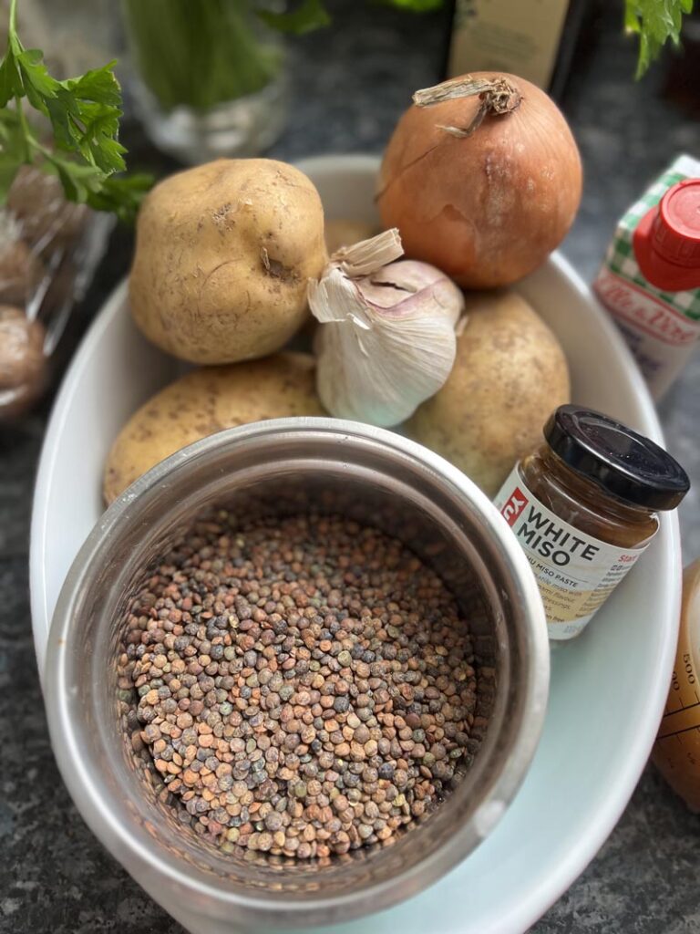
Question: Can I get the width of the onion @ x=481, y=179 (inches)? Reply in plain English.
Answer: Probably around 3.2 in.

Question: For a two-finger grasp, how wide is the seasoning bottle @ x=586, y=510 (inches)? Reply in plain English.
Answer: About 2.2 in.

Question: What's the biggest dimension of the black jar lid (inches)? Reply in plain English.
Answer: close to 2.1 in

